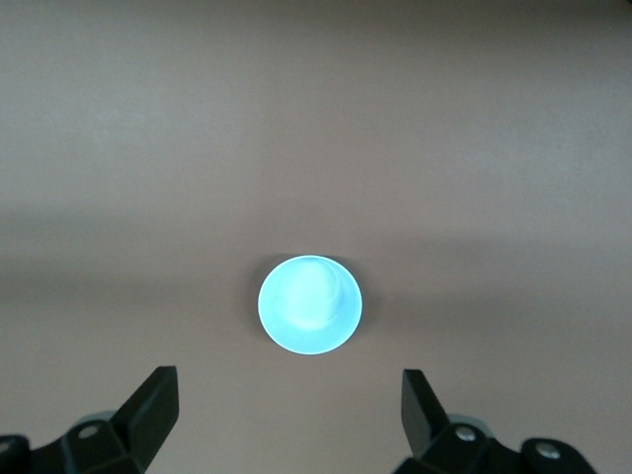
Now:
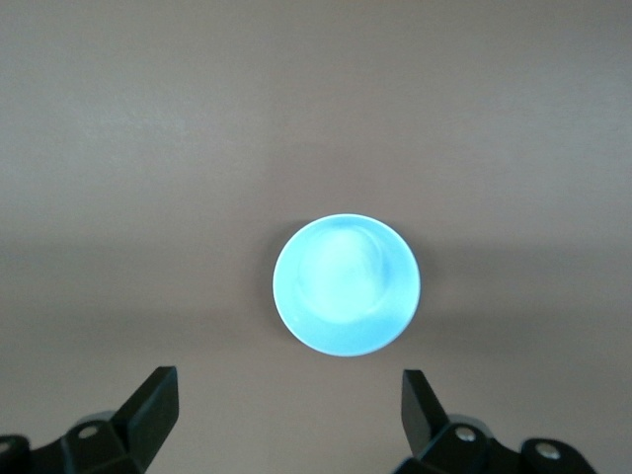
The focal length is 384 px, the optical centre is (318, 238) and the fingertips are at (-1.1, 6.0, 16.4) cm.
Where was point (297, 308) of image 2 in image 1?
[274, 318]
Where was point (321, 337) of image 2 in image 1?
[292, 340]
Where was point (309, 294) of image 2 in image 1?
[284, 308]
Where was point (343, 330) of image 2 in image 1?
[309, 335]
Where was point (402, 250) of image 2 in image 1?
[352, 281]
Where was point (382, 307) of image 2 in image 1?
[337, 319]
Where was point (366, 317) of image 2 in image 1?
[326, 326]
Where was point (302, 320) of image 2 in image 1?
[278, 327]
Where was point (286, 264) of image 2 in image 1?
[268, 287]
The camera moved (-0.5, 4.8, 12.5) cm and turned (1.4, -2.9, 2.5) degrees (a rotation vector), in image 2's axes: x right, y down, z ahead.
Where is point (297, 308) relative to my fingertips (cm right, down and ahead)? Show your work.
Match in image 1: (274, 318)
Lens distortion: small
Without the rotation = (274, 318) rotated by (-1.4, 2.9, -2.5) degrees = (297, 329)
Disparity in y = 329 - 308 = 21 px
Pixels from centre = 329 - 238 = 91 px
Depth = (focal length · move down - pixels from centre · move ahead) / disparity = (384 · 4.8 - 91 · 12.5) / 21 = (1843.2 - 1137.5) / 21 = 705.7 / 21 = 33.6 cm
Right of the camera = (x - centre x) · depth / focal length = (297 - 318) · 33.6 / 384 = -1.8 cm
Down from the camera = (y - centre y) · depth / focal length = (308 - 238) · 33.6 / 384 = 6.1 cm
Offset = (right, down, depth) - fingertips = (-1.8, 6.1, 33.6) - (-1.1, 6.0, 16.4) = (-0.7, 0.1, 17.2) cm
Between the fingers? no
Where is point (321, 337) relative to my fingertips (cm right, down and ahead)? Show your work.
Match in image 1: (292, 340)
Lens distortion: small, but the point shifts too little to triangulate reliably
Depth by eye ≈ 33.6 cm
Right of the camera = (x - centre x) · depth / focal length = (321 - 318) · 33.6 / 384 = 0.3 cm
Down from the camera = (y - centre y) · depth / focal length = (337 - 238) · 33.6 / 384 = 8.7 cm
Offset = (right, down, depth) - fingertips = (0.3, 8.7, 33.6) - (-1.1, 6.0, 16.4) = (1.4, 2.7, 17.2) cm
Between the fingers? no
